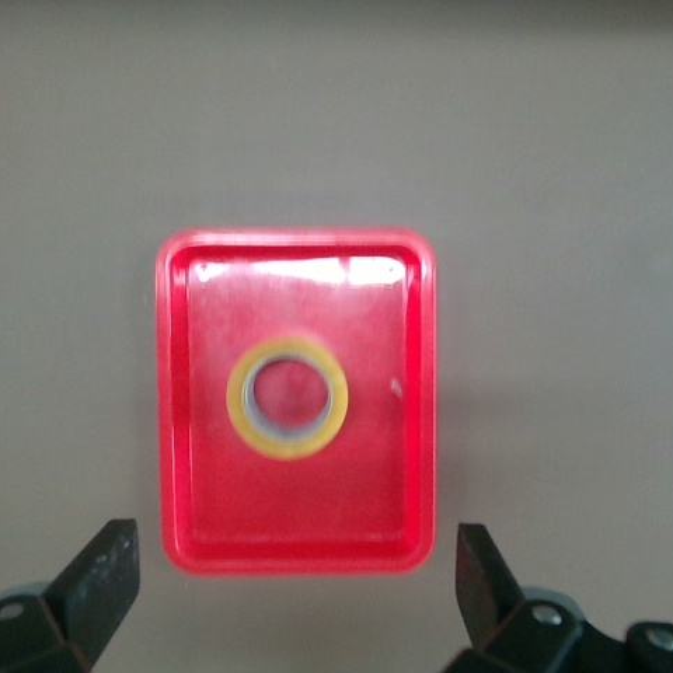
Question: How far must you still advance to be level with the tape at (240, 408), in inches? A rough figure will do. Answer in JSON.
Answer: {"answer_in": 13}

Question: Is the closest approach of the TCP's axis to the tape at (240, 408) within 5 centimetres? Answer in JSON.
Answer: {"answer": false}

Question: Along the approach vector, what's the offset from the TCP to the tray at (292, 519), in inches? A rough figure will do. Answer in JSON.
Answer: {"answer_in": 15}

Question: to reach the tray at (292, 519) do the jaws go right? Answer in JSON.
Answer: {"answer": false}

